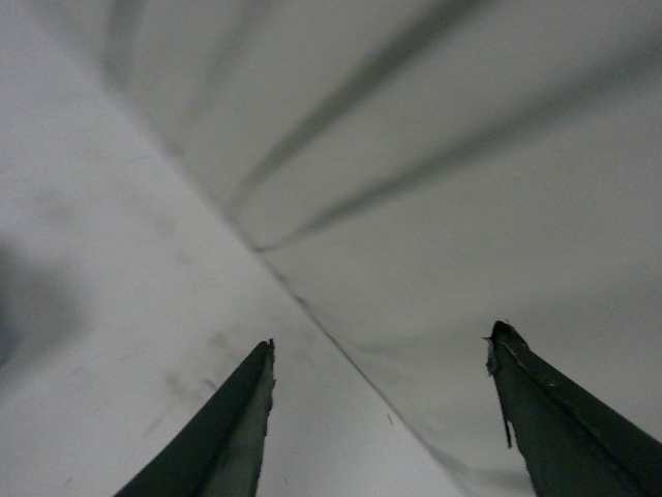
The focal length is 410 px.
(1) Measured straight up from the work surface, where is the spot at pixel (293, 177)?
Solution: Its height is 88 millimeters.
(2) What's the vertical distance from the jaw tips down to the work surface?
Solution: The tips are 279 millimeters up.
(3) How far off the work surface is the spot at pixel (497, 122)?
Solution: Its height is 269 millimeters.
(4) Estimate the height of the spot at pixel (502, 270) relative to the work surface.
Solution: It's 226 millimeters up.
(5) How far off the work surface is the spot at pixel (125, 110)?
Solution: It's 0 millimeters up.
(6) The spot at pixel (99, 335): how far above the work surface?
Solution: Its height is 0 millimeters.
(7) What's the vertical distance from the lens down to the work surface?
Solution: The camera is at 352 millimeters.
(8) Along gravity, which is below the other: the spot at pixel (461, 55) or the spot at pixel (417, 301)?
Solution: It's the spot at pixel (417, 301).
